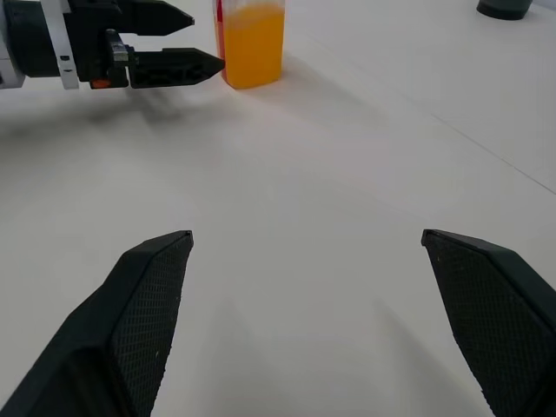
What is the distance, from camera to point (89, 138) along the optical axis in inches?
10.52

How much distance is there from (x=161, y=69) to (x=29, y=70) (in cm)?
9.0

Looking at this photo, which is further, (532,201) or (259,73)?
(259,73)

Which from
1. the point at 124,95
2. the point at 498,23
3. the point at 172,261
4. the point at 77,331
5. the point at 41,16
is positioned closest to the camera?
the point at 77,331

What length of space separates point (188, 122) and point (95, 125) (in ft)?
0.249

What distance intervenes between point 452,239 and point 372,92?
274 mm

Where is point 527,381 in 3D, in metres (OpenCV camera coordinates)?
(0.046, 0.031, 0.061)

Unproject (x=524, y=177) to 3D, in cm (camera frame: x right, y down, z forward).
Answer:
(18.7, -2.3, 25.2)

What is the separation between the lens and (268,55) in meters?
0.322

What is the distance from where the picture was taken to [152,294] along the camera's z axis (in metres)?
0.073

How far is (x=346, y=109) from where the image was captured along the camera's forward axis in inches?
12.15

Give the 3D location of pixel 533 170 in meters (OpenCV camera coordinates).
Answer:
(0.198, -0.029, 0.258)

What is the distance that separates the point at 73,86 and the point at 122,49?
0.053m

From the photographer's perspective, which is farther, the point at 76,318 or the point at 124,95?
the point at 124,95

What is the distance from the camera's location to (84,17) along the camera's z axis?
0.772 ft

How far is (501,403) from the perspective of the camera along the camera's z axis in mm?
67

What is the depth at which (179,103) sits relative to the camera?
1.008 ft

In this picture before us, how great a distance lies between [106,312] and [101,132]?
251 millimetres

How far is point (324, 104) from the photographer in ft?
1.030

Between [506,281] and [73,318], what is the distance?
0.082 meters

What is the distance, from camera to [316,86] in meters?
0.336

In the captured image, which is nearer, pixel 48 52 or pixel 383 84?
pixel 48 52

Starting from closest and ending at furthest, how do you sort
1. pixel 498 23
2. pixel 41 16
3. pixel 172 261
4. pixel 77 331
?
1. pixel 77 331
2. pixel 172 261
3. pixel 41 16
4. pixel 498 23
